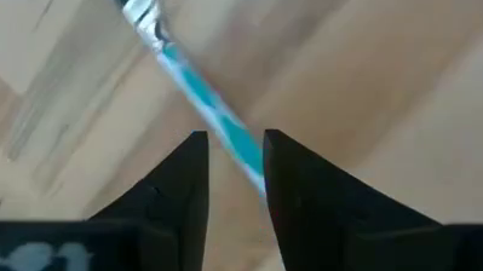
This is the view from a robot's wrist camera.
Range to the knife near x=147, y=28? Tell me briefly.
Around 172 mm.
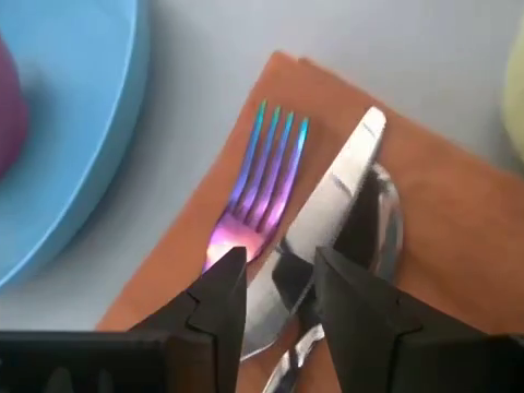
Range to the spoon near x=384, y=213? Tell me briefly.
Around 110 mm.
